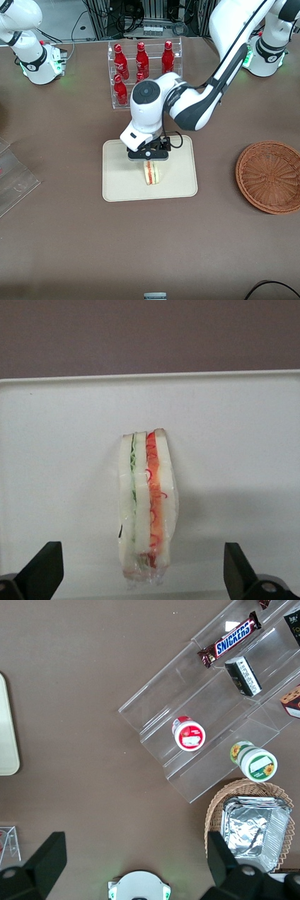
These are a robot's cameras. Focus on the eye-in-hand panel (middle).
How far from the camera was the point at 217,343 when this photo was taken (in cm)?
29.8

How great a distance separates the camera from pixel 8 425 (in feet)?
1.01

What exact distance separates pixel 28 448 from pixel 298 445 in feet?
0.98

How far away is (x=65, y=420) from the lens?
305mm

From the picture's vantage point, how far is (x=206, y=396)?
0.981ft

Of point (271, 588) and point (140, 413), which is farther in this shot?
point (140, 413)

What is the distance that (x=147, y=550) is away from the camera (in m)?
0.21

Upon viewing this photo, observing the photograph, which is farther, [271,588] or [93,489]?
[93,489]

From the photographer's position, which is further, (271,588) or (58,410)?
(58,410)

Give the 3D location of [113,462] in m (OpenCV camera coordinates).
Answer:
(-0.040, 0.014, 0.305)

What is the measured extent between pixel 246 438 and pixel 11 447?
259 mm

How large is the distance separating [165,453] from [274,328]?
7.26 inches

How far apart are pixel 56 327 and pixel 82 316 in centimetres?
3.0

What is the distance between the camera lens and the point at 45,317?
0.30 metres

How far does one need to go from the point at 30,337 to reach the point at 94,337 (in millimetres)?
68

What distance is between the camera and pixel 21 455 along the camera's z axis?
0.31 m

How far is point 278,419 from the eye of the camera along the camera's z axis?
0.30 metres

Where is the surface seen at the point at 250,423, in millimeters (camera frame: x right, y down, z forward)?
(111, -29, 298)

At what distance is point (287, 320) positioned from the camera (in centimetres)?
29.4

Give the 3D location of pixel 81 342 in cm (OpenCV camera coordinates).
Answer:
(-7.4, -11.6, 30.3)

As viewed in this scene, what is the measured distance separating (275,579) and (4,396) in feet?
1.20
